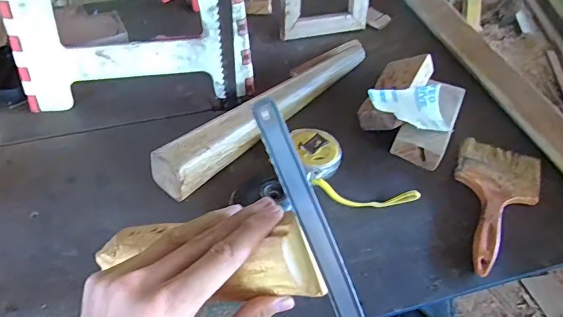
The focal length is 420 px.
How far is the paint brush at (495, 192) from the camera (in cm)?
46.8
